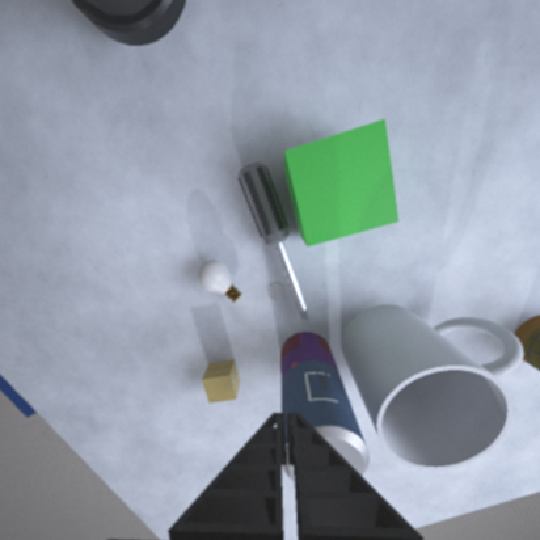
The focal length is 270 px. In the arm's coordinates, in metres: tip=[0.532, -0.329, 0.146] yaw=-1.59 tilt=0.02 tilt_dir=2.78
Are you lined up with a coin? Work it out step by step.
Coin: at (275, 291)
Going straight down, the gripper lands at: (281, 310)
Offset right in the picture ≈ -0.006 m
Offset up in the picture ≈ 0.020 m
Picture right, in the arm's axes = (cos(yaw), sin(yaw)) = (cos(-1.59), sin(-1.59)) = (-0.019, -1.000)
Picture up, in the arm's axes = (-sin(yaw), cos(yaw)) = (1.000, -0.019)
Move = offset right × picture right + offset up × picture up = -0.006 × (-0.019, -1.000) + 0.020 × (1.000, -0.019) = (0.020, 0.006) m
Goal = tip + move = (0.532, -0.329) + (0.020, 0.006) = (0.552, -0.323) m
Distance to move = √(0.020² + 0.006²) = 0.021 m
Lined up (within 0.02 m)? 0.021 ≥ 0.02, so no
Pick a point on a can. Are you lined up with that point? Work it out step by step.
Can: at (320, 397)
Going straight down, the gripper lands at: (281, 310)
Offset right in the picture ≈ 0.024 m
Offset up in the picture ≈ -0.022 m
Picture right, in the arm's axes = (cos(yaw), sin(yaw)) = (cos(-1.59), sin(-1.59)) = (-0.019, -1.000)
Picture up, in the arm's axes = (-sin(yaw), cos(yaw)) = (1.000, -0.019)
Move = offset right × picture right + offset up × picture up = 0.024 × (-0.019, -1.000) + (-0.022) × (1.000, -0.019) = (-0.022, -0.024) m
Goal = tip + move = (0.532, -0.329) + (-0.022, -0.024) = (0.510, -0.353) m
Distance to move = √((-0.022)² + (-0.024)²) = 0.033 m
Lined up (within 0.02 m)? 0.033 ≥ 0.02, so no
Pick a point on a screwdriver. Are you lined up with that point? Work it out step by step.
Screwdriver: at (270, 222)
Going straight down, the gripper lands at: (281, 310)
Offset right in the picture ≈ -0.011 m
Offset up in the picture ≈ 0.088 m
Picture right, in the arm's axes = (cos(yaw), sin(yaw)) = (cos(-1.59), sin(-1.59)) = (-0.019, -1.000)
Picture up, in the arm's axes = (-sin(yaw), cos(yaw)) = (1.000, -0.019)
Move = offset right × picture right + offset up × picture up = -0.011 × (-0.019, -1.000) + 0.088 × (1.000, -0.019) = (0.088, 0.009) m
Goal = tip + move = (0.532, -0.329) + (0.088, 0.009) = (0.620, -0.320) m
Distance to move = √(0.088² + 0.009²) = 0.088 m
Lined up (within 0.02 m)? 0.088 ≥ 0.02, so no
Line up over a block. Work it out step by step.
Block: at (222, 382)
Going straight down, the gripper lands at: (281, 310)
Offset right in the picture ≈ -0.060 m
Offset up in the picture ≈ -0.066 m
Picture right, in the arm's axes = (cos(yaw), sin(yaw)) = (cos(-1.59), sin(-1.59)) = (-0.019, -1.000)
Picture up, in the arm's axes = (-sin(yaw), cos(yaw)) = (1.000, -0.019)
Move = offset right × picture right + offset up × picture up = -0.060 × (-0.019, -1.000) + (-0.066) × (1.000, -0.019) = (-0.065, 0.061) m
Goal = tip + move = (0.532, -0.329) + (-0.065, 0.061) = (0.467, -0.268) m
Distance to move = √((-0.065)² + 0.061²) = 0.089 m
Lined up to begin with (within 0.02 m)? 0.089 ≥ 0.02, so no
